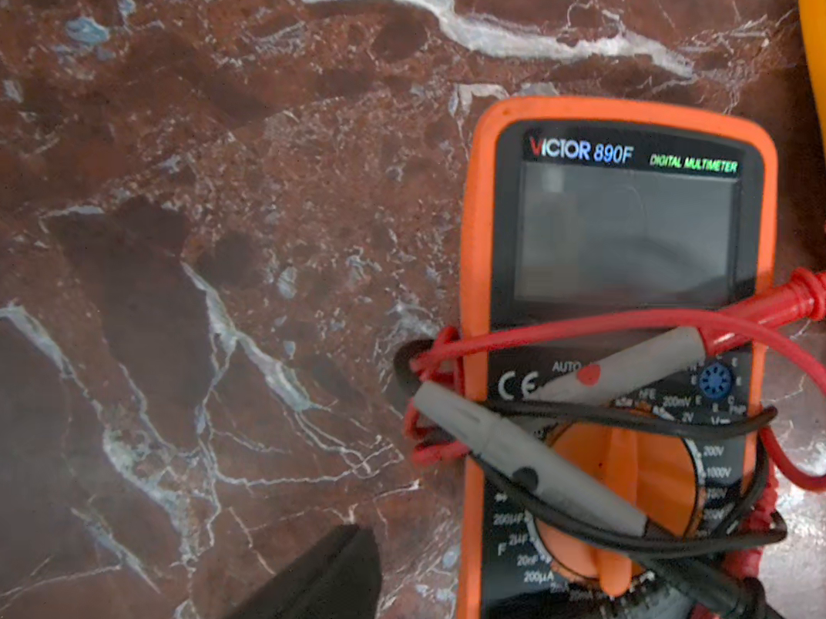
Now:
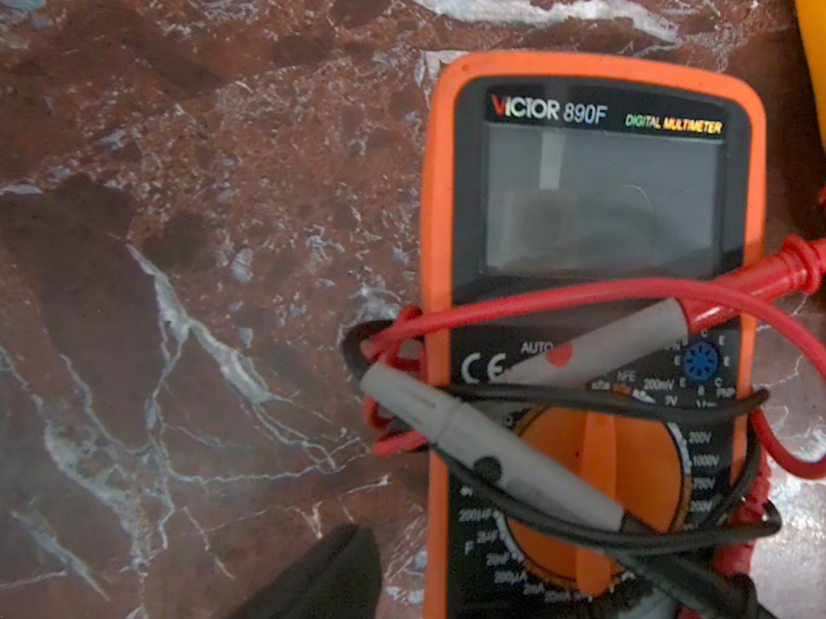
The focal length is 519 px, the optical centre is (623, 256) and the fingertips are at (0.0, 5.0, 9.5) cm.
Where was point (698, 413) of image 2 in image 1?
[712, 429]
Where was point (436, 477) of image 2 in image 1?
[472, 484]
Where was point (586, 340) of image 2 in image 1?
[612, 361]
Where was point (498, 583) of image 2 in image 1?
[528, 582]
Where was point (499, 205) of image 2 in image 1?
[533, 238]
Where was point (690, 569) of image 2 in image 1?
[705, 571]
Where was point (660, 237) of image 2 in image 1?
[679, 266]
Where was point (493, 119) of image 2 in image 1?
[530, 159]
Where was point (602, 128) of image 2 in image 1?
[628, 168]
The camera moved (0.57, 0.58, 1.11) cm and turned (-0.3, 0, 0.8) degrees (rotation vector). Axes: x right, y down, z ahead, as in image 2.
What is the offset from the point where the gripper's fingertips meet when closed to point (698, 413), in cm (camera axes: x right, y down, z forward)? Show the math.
Same point in image 1: (712, 429)
Lens distortion: small
Corrected for the turn = (712, 429) rotated by (0.3, 0, -0.8) degrees = (714, 425)
Disparity in x = 714 - 698 = 16 px
Pixels from centre = 714 - 623 = 91 px
Depth = (focal length * move right - pixels from centre * move ahead) / disparity = (519 * 0.57 - 91 * 1.11) / 16 = (295.83 - 101.01) / 16 = 194.82 / 16 = 12.2 cm
Right of the camera: about 1.8 cm
Down from the camera: about 3.4 cm
Offset = (right, down, depth) - fingertips = (1.8, 3.4, 12.2) - (0.0, 5.0, 9.5) = (1.8, -1.6, 2.7) cm
If I closed now, would that point be between the fingertips? no
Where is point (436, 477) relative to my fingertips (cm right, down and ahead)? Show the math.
Same point in image 1: (472, 484)
Lens distortion: small
Corrected for the turn = (472, 484) rotated by (0.3, 0, -0.8) degrees = (476, 483)
Disparity in x = 476 - 436 = 40 px
Pixels from centre = 476 - 623 = -147 px
Depth = (focal length * move right - pixels from centre * move ahead) / disparity = (519 * 0.57 - (-147) * 1.11) / 40 = (295.83 - (-163.17)) / 40 = 459 / 40 = 11.5 cm
Right of the camera: about -4.1 cm
Down from the camera: about 4.6 cm
Offset = (right, down, depth) - fingertips = (-4.1, 4.6, 11.5) - (0.0, 5.0, 9.5) = (-4.1, -0.4, 2.0) cm
If I closed now, would that point be between the fingertips? no
